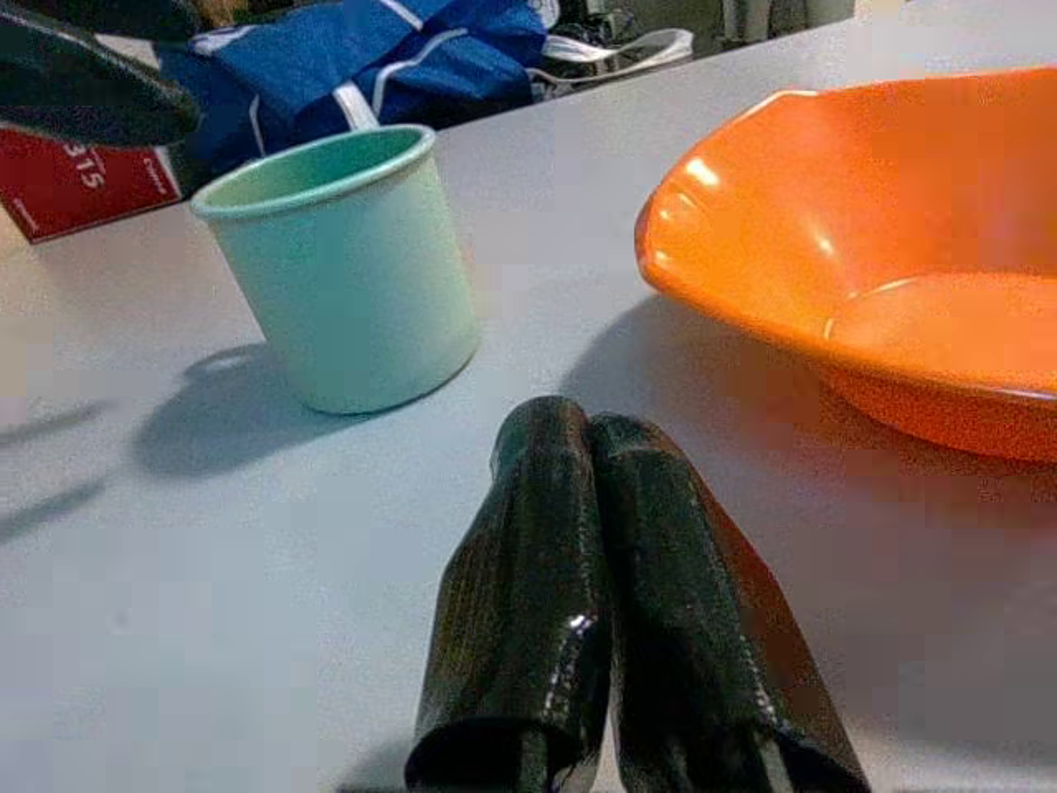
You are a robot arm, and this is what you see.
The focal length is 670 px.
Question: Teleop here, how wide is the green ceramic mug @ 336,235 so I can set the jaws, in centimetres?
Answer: About 7 cm, judging by the image.

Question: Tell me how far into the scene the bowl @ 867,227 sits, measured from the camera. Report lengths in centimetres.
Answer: About 22 cm.

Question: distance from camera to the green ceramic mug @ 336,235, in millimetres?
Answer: Depth: 201 mm.

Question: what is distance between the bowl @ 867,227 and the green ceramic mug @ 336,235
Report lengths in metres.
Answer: My estimate is 0.17 m.

